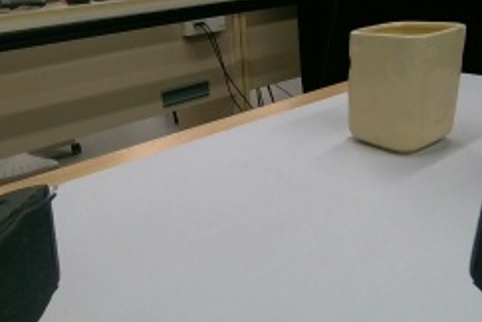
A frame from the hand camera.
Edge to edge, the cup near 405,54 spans 96mm.
